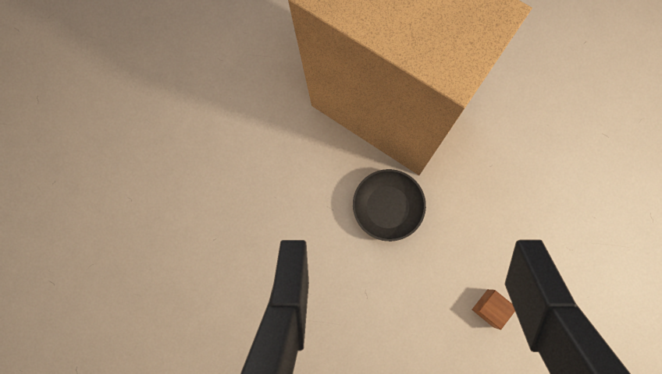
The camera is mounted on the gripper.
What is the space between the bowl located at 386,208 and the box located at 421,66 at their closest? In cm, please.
1.1
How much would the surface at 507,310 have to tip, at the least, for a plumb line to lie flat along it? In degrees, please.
90
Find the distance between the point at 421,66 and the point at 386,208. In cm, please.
22.6
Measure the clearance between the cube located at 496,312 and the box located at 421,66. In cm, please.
14.6
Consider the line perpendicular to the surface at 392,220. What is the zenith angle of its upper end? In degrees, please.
0
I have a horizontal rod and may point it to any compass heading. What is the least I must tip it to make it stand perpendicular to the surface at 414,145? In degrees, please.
0
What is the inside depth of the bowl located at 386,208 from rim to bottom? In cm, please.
1.8
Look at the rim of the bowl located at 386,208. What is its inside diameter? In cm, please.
7.5
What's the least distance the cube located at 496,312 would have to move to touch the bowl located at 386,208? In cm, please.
10.0
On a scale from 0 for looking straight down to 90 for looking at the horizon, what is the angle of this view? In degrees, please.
11
